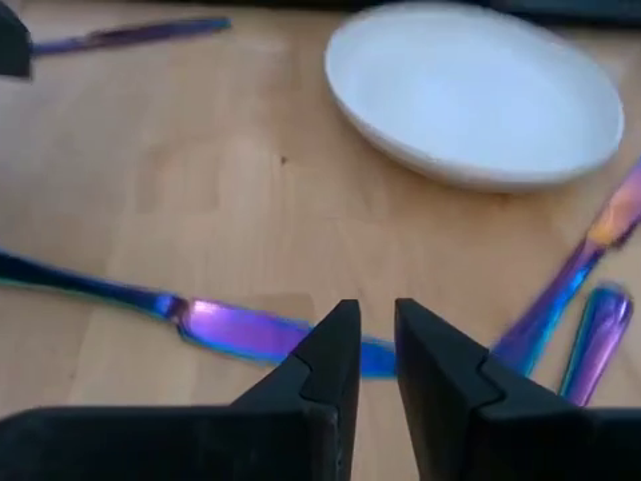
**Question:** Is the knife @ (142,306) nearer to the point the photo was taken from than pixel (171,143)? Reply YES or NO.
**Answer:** YES.

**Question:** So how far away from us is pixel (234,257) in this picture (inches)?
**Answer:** 8.3

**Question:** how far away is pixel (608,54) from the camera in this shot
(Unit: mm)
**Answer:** 365

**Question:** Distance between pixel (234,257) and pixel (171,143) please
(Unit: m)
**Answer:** 0.092

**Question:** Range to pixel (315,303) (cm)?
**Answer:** 19.7

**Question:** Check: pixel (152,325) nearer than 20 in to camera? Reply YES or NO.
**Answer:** YES.

